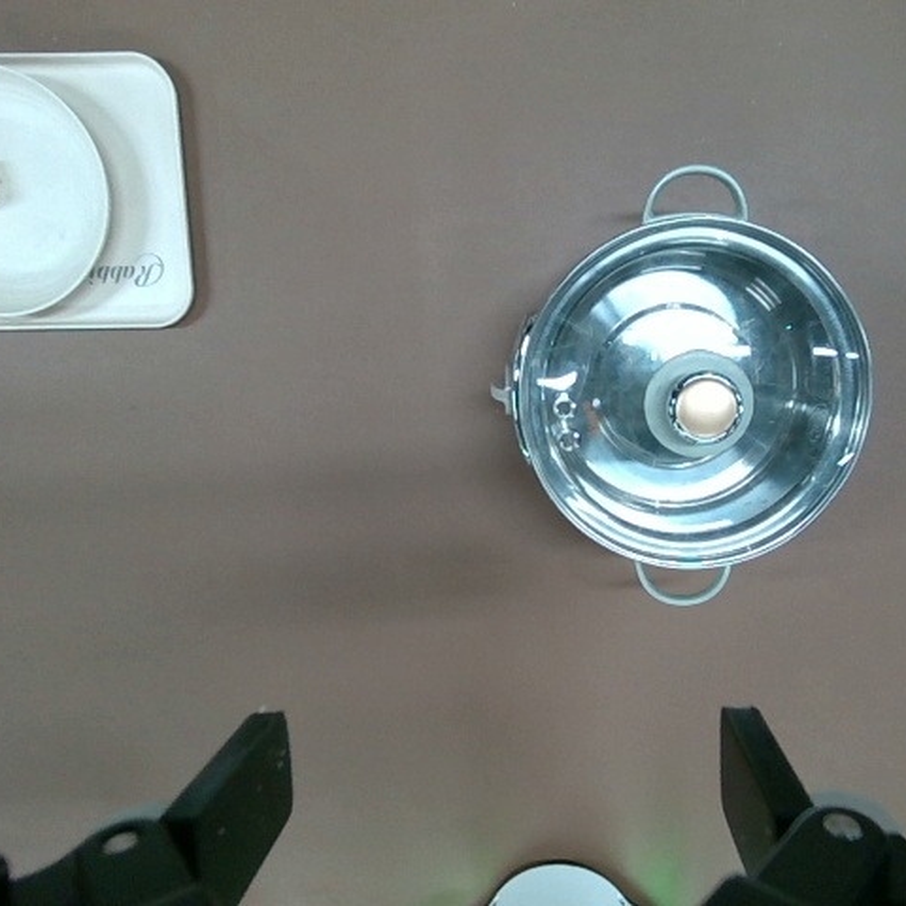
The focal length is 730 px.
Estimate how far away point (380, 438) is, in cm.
64.4
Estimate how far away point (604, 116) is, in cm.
59.3
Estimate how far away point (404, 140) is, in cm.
60.1
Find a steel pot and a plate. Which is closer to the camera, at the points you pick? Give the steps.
Steel pot: pixel (686, 395), depth ≈ 44.9 cm
Plate: pixel (17, 255), depth ≈ 62.2 cm
Compare the depths: 44.9 < 62.2
Closer: steel pot
